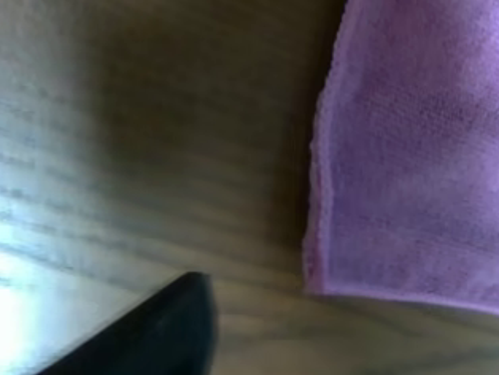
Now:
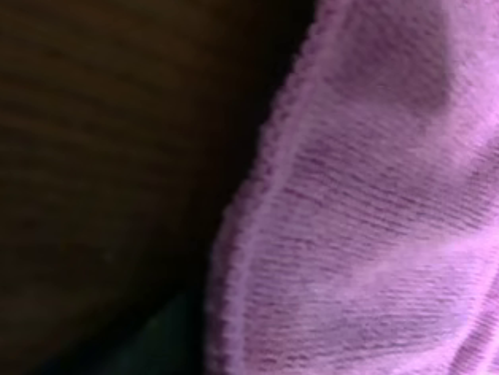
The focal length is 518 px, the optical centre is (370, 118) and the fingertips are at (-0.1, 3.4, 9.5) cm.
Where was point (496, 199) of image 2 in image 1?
out of view
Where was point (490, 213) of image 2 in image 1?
out of view
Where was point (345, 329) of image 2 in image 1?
[424, 217]
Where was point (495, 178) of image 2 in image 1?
out of view
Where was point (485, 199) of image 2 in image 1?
out of view
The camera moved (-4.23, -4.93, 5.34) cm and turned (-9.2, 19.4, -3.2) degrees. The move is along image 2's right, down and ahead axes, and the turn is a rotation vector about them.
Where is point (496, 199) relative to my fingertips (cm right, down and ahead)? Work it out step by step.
Match in image 1: out of view, so can't triangulate
Depth by eye ≈ 15.6 cm
Right of the camera = (x - centre x) · depth / focal length = (496 - 370) · 15.6 / 518 = 3.8 cm
Down from the camera = (y - centre y) · depth / focal length = (199 - 118) · 15.6 / 518 = 2.4 cm
From the fingertips = (right, down, depth) - fingertips = (3.8, 2.4, 15.6) - (-0.1, 3.4, 9.5) = (3.9, -1.0, 6.1) cm
Between the fingers? no
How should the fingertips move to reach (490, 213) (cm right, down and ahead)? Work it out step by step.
Match in image 1: out of view, so can't triangulate
Depth by eye ≈ 15.8 cm
Right of the camera = (x - centre x) · depth / focal length = (490 - 370) · 15.8 / 518 = 3.7 cm
Down from the camera = (y - centre y) · depth / focal length = (213 - 118) · 15.8 / 518 = 2.9 cm
From the fingertips = (right, down, depth) - fingertips = (3.7, 2.9, 15.8) - (-0.1, 3.4, 9.5) = (3.8, -0.5, 6.3) cm
Between the fingers? no
